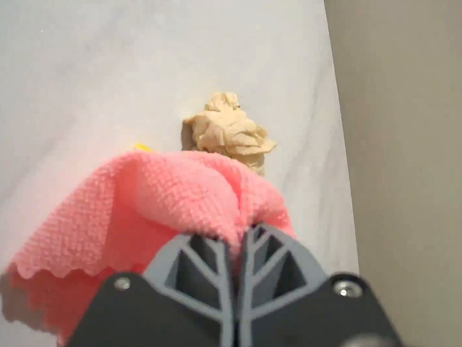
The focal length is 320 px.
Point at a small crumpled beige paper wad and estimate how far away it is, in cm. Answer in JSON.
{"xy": [227, 134], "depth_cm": 19.2}
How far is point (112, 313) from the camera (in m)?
0.062
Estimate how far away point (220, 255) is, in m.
0.087
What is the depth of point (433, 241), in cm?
82.6
